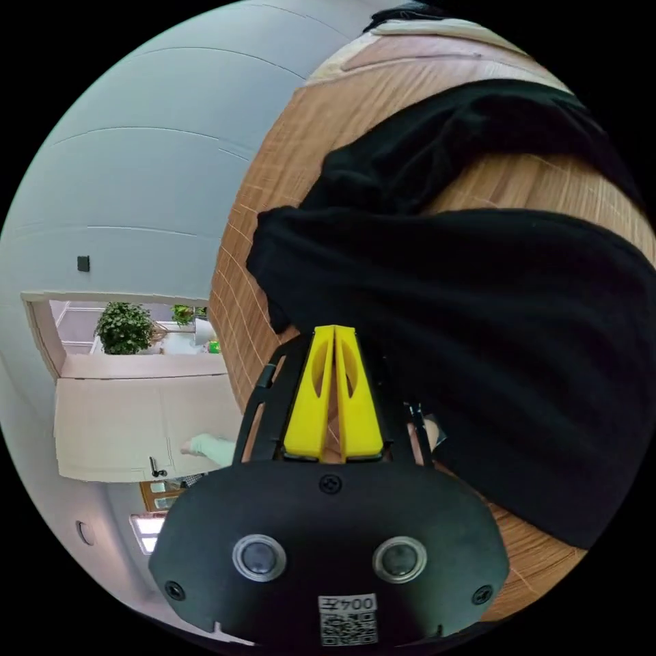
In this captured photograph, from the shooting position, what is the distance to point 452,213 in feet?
0.36

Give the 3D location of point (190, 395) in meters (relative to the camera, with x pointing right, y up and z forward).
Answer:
(-1.562, -0.702, 1.738)

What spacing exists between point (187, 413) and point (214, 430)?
34.1 centimetres

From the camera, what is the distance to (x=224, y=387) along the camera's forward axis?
2071 mm

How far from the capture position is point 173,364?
1.81m

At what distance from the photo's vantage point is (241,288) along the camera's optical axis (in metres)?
0.40

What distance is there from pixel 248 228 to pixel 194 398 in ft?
6.97

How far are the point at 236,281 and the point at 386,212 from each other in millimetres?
392

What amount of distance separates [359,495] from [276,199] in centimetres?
42.8

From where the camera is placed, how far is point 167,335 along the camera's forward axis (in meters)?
2.37

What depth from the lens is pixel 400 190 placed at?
142 millimetres

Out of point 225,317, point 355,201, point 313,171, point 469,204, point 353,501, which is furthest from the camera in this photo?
point 225,317

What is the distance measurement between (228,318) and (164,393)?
6.542 ft

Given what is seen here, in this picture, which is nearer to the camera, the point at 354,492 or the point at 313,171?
the point at 354,492

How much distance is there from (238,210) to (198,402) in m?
2.08

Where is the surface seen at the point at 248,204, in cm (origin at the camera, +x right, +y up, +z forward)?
(-22.8, 34.8, 43.0)

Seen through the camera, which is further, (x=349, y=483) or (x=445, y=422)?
(x=445, y=422)

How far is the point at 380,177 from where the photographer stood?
0.506 ft

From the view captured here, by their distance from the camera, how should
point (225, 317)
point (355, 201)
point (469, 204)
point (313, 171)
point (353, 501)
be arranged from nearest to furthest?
1. point (353, 501)
2. point (469, 204)
3. point (355, 201)
4. point (313, 171)
5. point (225, 317)

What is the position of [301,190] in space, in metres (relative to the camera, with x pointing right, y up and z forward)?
(-0.049, 0.228, 0.261)

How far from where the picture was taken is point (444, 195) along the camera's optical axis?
116 mm

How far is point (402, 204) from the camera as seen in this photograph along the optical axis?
0.14 metres

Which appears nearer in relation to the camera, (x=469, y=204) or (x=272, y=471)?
(x=272, y=471)
